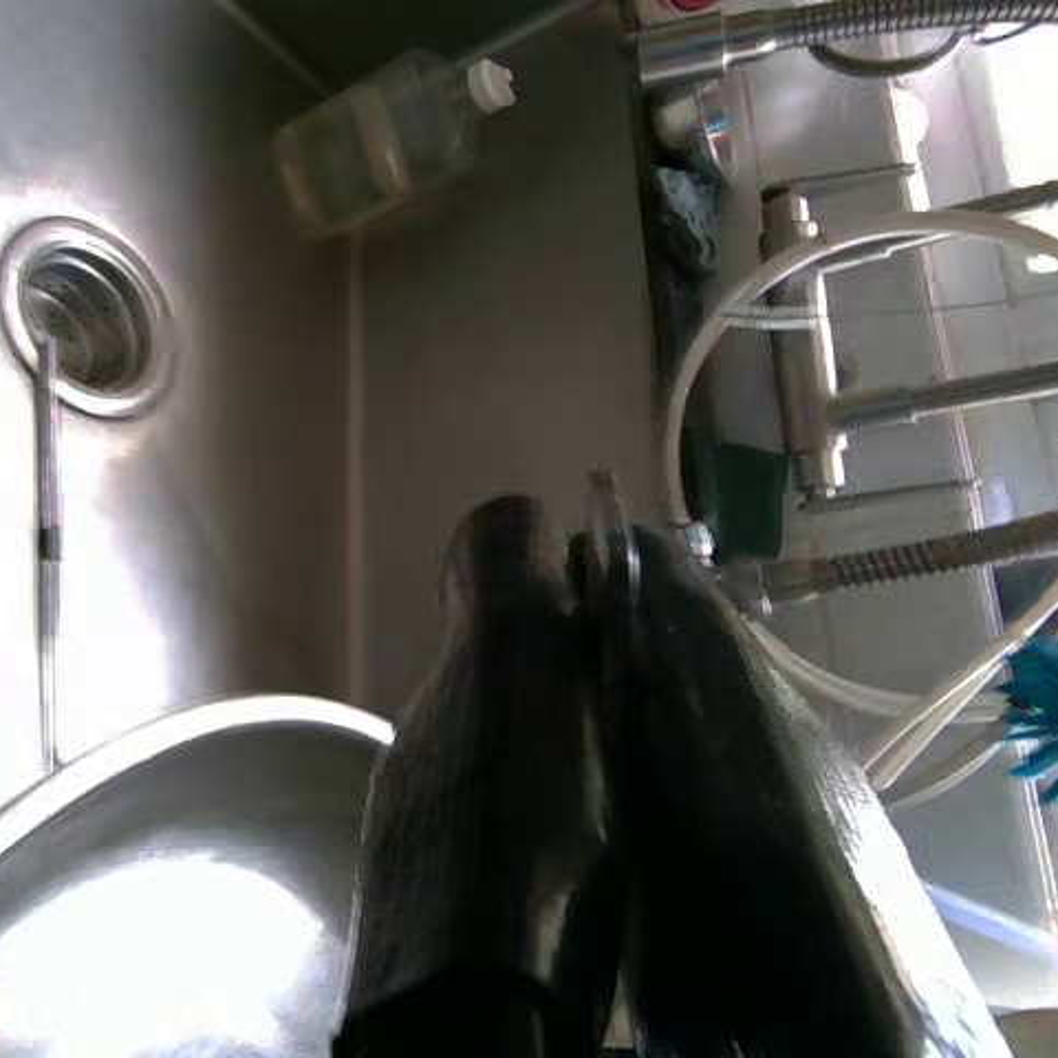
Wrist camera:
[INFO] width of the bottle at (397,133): 79mm
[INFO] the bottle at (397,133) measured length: 172mm
